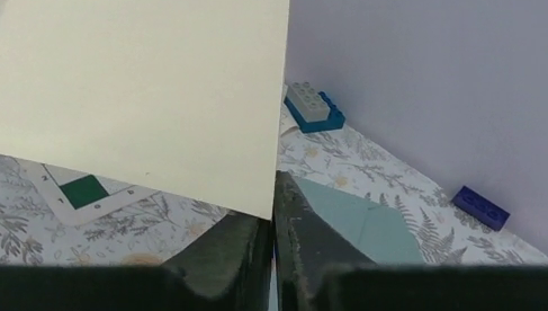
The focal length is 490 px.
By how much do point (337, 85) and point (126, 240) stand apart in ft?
1.202

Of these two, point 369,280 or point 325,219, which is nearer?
point 369,280

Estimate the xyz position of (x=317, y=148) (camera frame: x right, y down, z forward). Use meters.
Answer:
(0.057, -0.010, 0.635)

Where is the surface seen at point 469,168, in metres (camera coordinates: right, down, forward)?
(0.242, 0.015, 0.602)

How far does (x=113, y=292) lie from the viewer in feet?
0.109

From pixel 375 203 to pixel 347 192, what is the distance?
3.5cm

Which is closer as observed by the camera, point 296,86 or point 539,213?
point 539,213

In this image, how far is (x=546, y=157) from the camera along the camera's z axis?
536 millimetres

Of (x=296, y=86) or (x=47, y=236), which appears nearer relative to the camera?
(x=47, y=236)

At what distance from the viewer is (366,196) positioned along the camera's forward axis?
58.1 cm

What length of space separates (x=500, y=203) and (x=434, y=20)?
234 millimetres

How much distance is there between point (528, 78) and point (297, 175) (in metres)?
0.276

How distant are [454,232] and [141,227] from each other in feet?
1.142

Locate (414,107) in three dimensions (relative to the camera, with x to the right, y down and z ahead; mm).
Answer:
(179, -62, 619)

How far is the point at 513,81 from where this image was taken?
1.725ft

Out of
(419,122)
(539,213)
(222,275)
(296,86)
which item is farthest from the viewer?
(296,86)

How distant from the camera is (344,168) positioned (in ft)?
2.015

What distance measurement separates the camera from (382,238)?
20.98 inches

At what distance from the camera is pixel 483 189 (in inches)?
23.69

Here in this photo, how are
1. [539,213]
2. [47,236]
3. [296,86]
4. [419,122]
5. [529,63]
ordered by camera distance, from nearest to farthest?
[47,236], [529,63], [539,213], [419,122], [296,86]

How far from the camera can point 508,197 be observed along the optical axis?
1.914ft

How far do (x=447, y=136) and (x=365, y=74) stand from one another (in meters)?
0.134

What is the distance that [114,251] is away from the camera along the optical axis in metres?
0.448
